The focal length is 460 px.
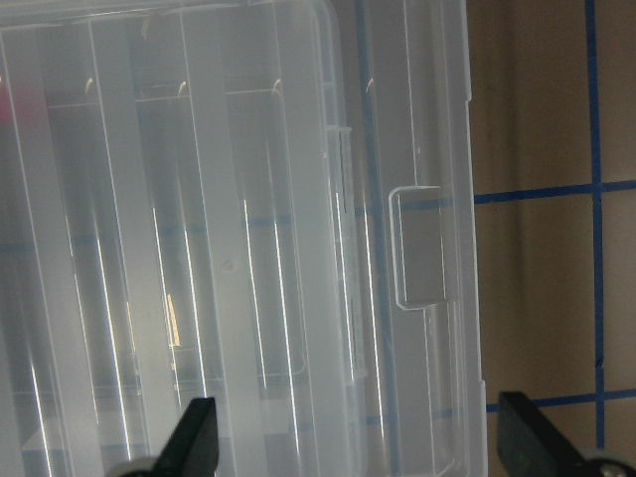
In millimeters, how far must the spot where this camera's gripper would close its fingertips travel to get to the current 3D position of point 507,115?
416

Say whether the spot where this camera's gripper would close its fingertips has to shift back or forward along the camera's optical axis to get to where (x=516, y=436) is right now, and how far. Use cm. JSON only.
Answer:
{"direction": "back", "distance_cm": 2.8}

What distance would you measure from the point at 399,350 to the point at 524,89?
1.014ft

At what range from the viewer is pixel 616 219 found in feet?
1.64

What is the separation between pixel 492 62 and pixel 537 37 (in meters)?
0.05

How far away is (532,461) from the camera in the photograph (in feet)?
0.40

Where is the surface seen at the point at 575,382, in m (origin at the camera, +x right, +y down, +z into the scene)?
(0.287, 0.167, 0.522)

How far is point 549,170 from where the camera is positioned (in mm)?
492

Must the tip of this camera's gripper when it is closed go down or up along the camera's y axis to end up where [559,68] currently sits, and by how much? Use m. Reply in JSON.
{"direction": "up", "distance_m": 0.235}

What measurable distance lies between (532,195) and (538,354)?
7.07 inches

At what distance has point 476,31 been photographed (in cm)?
47.2

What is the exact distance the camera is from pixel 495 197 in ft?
1.62

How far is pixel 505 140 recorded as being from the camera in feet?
1.60

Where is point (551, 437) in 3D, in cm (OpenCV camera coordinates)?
(5.8, 5.1, 11.6)

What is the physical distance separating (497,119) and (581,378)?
0.31 meters

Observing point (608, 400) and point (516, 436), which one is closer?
point (516, 436)

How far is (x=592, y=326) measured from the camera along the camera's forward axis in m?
0.51

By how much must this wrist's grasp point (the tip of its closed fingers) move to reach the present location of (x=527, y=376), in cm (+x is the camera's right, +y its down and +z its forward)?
(22.0, 10.0, 36.1)

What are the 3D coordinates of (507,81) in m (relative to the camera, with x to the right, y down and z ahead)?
(0.192, -0.160, 0.479)

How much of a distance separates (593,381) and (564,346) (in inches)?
2.18

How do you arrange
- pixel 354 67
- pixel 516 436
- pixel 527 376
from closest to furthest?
pixel 516 436, pixel 354 67, pixel 527 376

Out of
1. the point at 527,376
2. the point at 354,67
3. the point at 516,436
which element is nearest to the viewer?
the point at 516,436

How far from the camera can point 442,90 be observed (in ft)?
1.57

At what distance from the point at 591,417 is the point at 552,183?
0.908 feet

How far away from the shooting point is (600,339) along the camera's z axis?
0.52m

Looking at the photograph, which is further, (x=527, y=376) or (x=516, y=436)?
(x=527, y=376)

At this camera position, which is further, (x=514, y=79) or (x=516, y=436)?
(x=514, y=79)
